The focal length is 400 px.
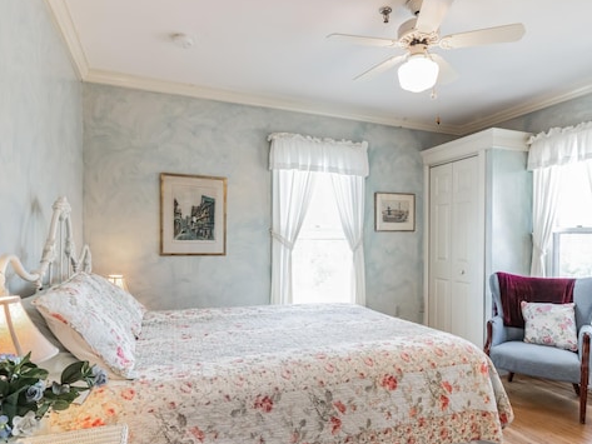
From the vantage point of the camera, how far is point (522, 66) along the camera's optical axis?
124 inches

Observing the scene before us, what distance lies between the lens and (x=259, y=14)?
2.52m

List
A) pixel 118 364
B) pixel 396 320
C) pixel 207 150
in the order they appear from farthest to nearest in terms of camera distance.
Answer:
pixel 207 150
pixel 396 320
pixel 118 364

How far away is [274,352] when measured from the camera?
197cm

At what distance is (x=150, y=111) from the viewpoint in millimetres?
3644

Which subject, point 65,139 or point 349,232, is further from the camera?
point 349,232

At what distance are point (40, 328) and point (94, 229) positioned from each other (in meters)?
2.04

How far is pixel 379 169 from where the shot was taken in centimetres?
449

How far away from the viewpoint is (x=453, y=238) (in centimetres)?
427

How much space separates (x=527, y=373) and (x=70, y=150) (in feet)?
12.6

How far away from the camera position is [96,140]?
351 centimetres

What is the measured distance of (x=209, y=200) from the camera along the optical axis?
3.81 meters

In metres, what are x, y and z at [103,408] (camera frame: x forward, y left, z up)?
(1.48, 0.71, -0.69)

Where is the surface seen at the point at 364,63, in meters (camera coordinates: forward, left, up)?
(3.15, -0.55, 1.26)

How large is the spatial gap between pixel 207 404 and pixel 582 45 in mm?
3342

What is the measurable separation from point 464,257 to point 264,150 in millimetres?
2356

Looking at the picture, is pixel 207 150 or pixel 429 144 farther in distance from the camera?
pixel 429 144

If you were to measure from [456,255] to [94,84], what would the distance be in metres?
3.86

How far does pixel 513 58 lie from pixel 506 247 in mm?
1774

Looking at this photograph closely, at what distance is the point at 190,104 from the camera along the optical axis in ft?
12.3

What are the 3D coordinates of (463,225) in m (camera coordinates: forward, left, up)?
(4.14, -1.78, -0.04)

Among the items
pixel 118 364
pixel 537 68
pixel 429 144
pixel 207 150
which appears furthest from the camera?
pixel 429 144
